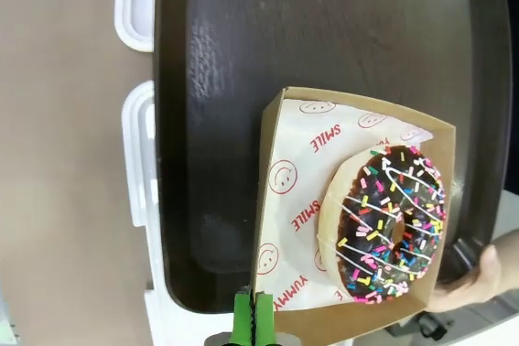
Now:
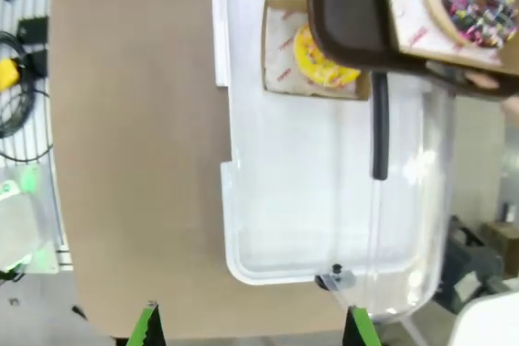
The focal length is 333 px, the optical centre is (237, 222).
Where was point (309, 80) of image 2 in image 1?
hidden
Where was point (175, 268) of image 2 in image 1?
out of view
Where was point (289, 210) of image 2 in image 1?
[210, 322]
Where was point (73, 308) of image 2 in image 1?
hidden
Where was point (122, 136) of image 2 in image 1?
[52, 262]
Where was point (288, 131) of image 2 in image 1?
hidden
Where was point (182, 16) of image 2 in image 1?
[94, 143]
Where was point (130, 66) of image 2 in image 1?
[50, 196]
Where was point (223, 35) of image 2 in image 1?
[135, 174]
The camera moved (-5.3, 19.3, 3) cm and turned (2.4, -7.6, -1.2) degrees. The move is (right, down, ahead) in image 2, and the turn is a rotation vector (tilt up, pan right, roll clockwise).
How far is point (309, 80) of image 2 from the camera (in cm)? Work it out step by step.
In image 1: hidden, so can't triangulate
Depth by eye ≈ 40.2 cm
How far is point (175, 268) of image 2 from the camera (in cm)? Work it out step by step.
In image 1: out of view, so can't triangulate
Depth by eye ≈ 50.2 cm
